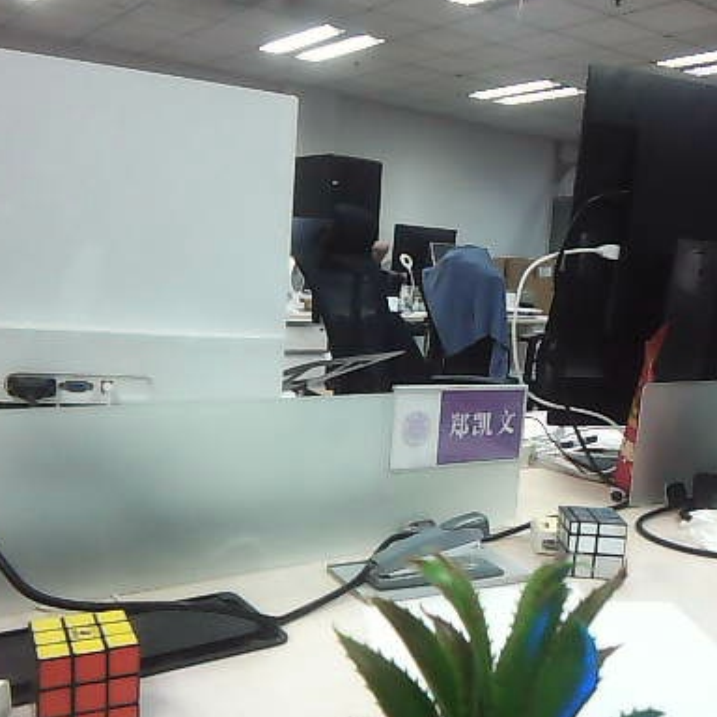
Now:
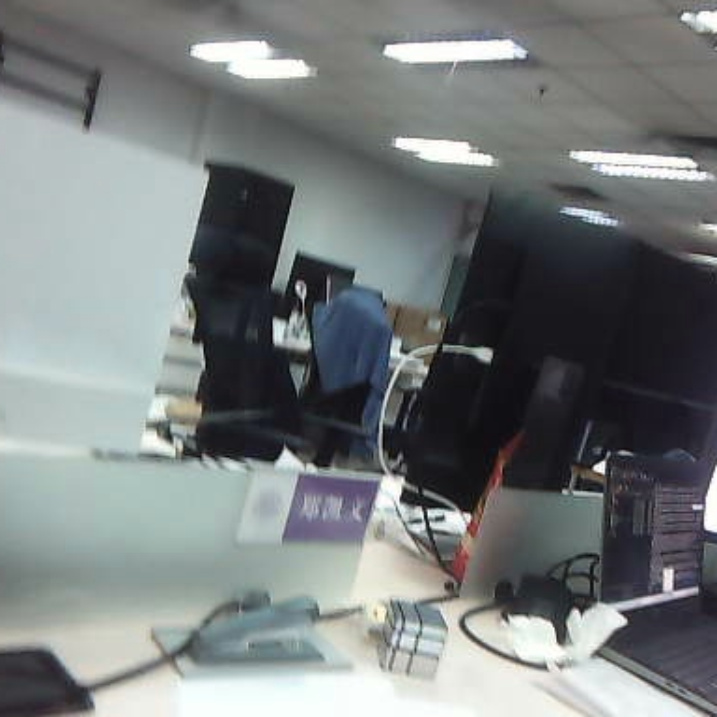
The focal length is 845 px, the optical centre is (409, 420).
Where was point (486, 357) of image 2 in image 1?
[613, 254]
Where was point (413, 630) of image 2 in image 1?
[590, 531]
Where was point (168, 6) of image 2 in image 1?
[230, 10]
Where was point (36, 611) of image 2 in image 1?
[213, 560]
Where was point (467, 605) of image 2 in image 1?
[640, 511]
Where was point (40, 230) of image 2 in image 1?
[148, 190]
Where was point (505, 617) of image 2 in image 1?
[684, 516]
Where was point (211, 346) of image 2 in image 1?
[331, 325]
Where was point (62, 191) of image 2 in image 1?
[161, 146]
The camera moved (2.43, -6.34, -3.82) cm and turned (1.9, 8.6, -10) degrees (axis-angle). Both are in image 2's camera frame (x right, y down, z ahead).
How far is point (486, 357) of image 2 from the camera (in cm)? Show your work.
In image 1: (613, 254)
Lens distortion: small
With the camera's turn undone = (613, 254) rotated by (-1.9, -8.6, 10) degrees = (505, 313)
Parallax in y = 313 - 357 = -44 px
Pixels from centre = 313 - 420 = -107 px
Depth = (focal length * move down - pixels from centre * move ahead) / parallax = (845 * (-6.34) - (-107) * (-3.82)) / (-44) = (-5357.3 - 408.74) / (-44) = -5766.04 / (-44) = 131.0 cm
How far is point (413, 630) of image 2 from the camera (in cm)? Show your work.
In image 1: (590, 531)
Lens distortion: small
With the camera's turn undone = (590, 531) rotated by (-1.9, -8.6, 10) degrees = (438, 576)
Parallax in y = 576 - 630 = -54 px
Pixels from centre = 576 - 420 = 156 px
Depth = (focal length * move down - pixels from centre * move ahead) / parallax = (845 * (-6.34) - 156 * (-3.82)) / (-54) = (-5357.3 - (-595.92)) / (-54) = -4761.38 / (-54) = 88.2 cm
